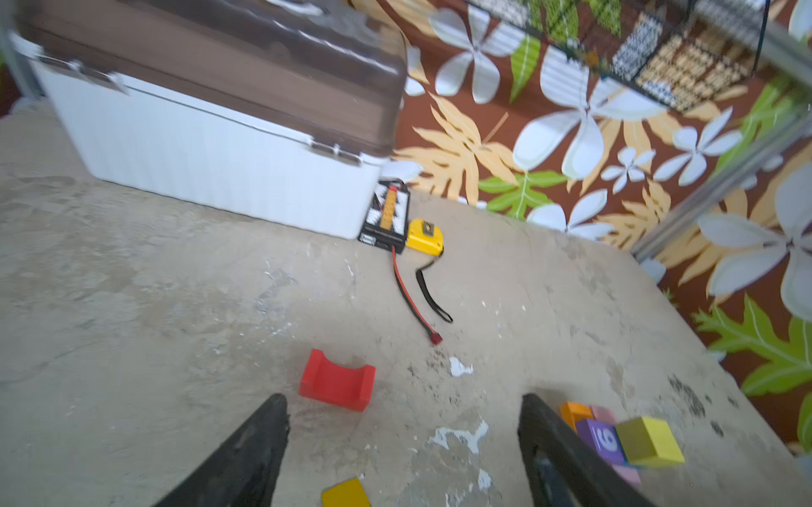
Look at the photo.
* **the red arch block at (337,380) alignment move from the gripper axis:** left 5.9 centimetres, down 13.1 centimetres
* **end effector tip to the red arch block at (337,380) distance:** 18.9 centimetres
